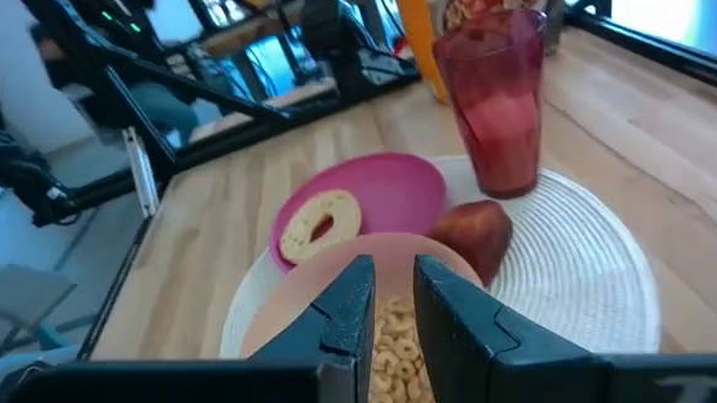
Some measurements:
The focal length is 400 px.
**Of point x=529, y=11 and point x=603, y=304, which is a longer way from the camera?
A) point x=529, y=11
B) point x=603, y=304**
A)

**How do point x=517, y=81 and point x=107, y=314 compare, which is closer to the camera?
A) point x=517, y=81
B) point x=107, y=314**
A)

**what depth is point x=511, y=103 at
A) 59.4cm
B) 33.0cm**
B)

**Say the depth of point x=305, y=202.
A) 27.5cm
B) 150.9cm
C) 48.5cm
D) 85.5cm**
C)

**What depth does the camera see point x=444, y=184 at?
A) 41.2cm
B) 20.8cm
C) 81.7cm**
A)

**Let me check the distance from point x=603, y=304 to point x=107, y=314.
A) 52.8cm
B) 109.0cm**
A)

